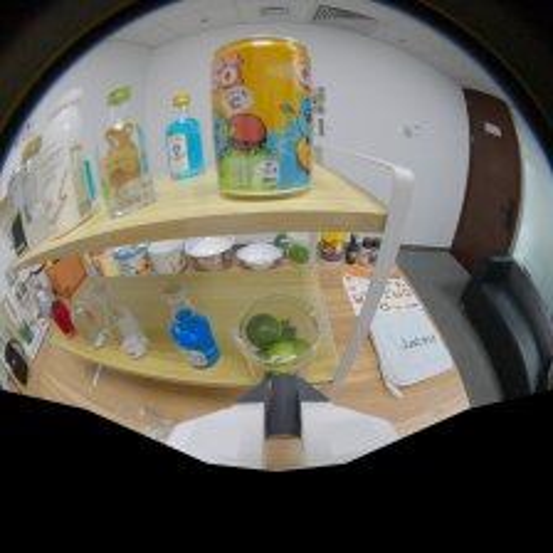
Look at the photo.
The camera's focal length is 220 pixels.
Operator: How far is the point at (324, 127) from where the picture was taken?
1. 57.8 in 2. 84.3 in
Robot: 1
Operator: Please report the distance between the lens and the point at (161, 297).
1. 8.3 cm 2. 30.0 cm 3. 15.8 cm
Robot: 2
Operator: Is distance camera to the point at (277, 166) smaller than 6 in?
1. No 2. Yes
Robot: 2
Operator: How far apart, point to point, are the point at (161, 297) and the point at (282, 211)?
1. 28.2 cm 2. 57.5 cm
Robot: 1
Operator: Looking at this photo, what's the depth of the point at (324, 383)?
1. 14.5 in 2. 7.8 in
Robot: 2
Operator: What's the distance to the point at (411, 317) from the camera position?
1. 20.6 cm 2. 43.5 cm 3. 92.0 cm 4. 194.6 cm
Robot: 2
